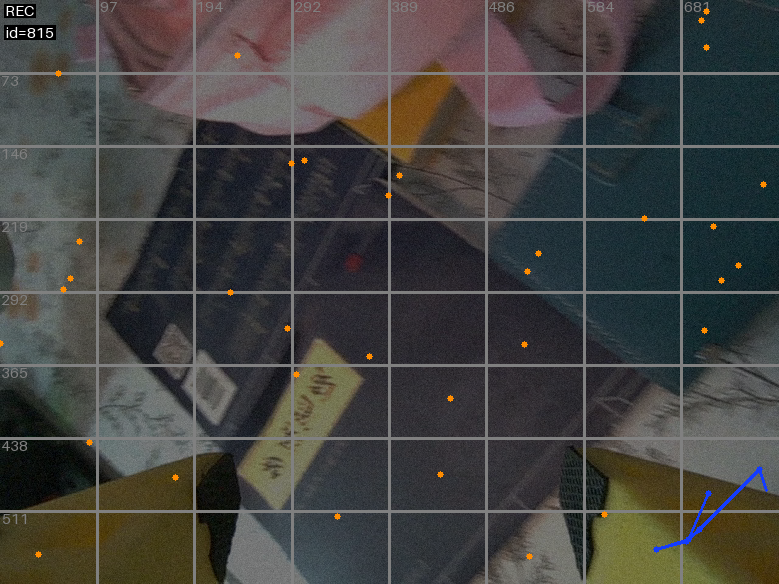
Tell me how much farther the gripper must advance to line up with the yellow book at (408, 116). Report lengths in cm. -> 13.2
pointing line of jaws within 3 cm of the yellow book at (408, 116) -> No.
